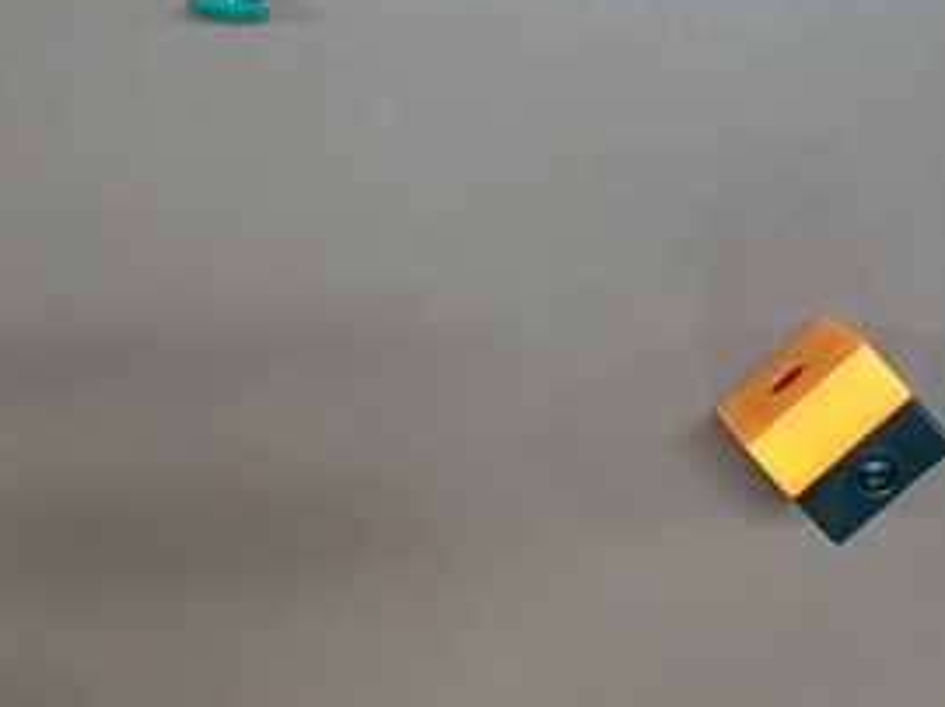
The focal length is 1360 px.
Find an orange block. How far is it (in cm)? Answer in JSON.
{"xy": [831, 390], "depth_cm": 60.7}
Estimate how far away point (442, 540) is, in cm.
69.5
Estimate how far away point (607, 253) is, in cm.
67.0
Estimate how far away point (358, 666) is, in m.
0.706
